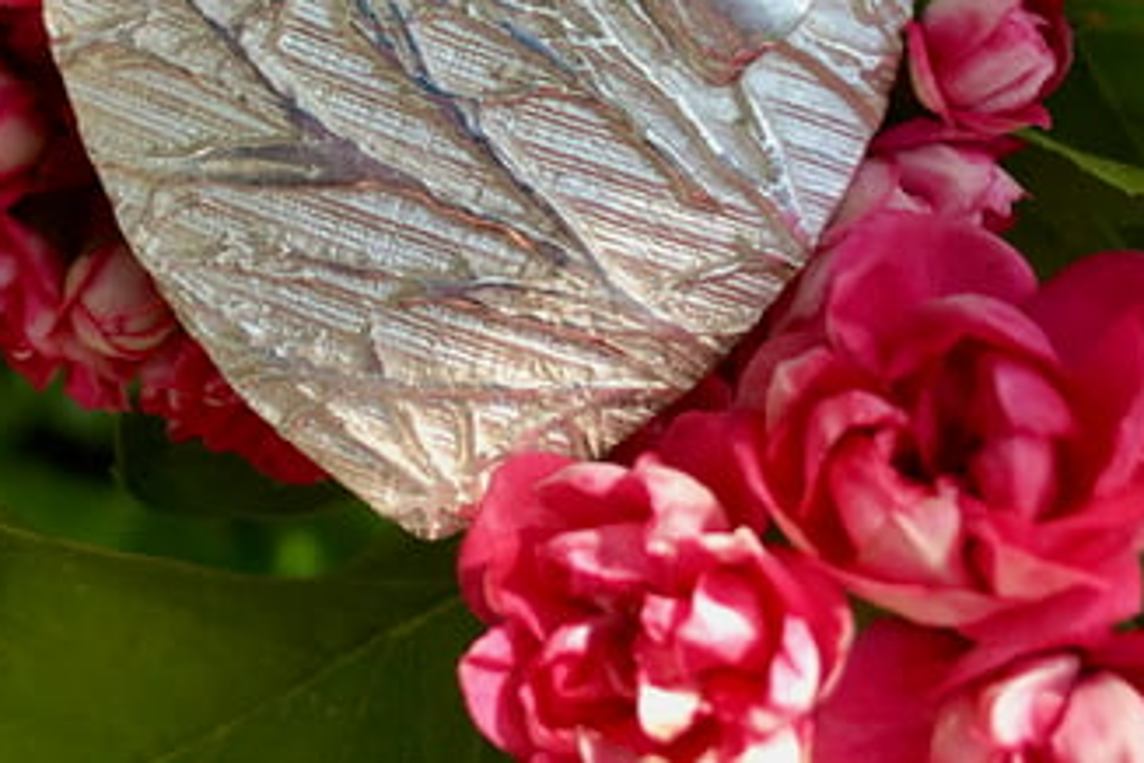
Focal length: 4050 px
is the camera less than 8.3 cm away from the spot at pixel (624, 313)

No.

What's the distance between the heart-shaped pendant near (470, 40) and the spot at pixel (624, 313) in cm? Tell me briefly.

Estimated: 1.2 cm.

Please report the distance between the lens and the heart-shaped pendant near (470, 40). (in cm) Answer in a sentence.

The depth is 15.1 cm.

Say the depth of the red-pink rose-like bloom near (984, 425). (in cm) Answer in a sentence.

That's 14.0 cm.

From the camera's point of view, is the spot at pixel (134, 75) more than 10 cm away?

Yes.

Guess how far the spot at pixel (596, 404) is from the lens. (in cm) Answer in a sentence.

It's about 15.2 cm away.

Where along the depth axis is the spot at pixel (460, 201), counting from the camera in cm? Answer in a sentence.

I'd estimate 15.2 cm.

